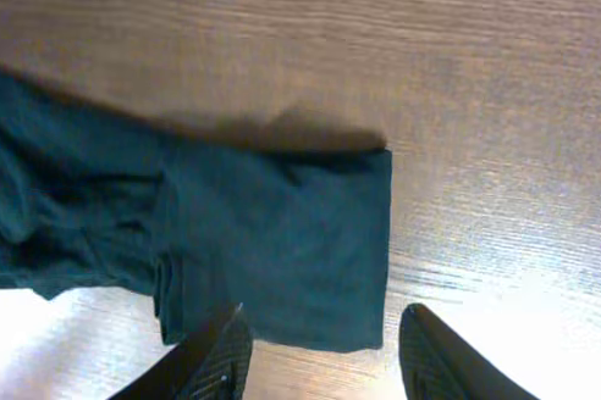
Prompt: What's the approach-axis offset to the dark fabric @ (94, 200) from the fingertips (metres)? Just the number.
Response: 0.185

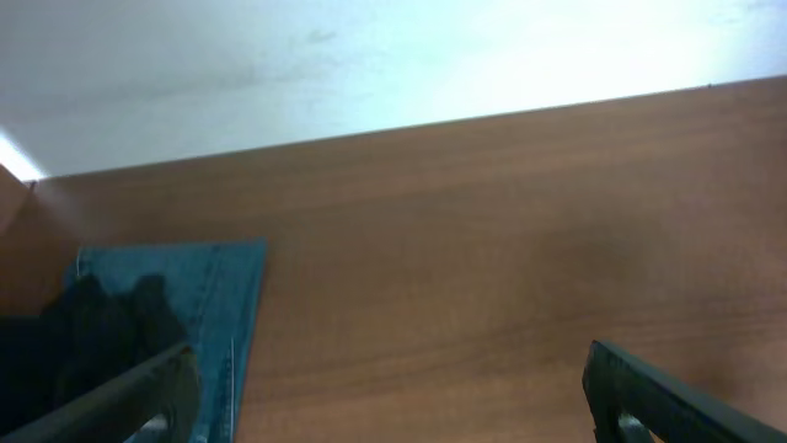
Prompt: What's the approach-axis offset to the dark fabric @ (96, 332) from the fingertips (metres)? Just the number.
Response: 0.232

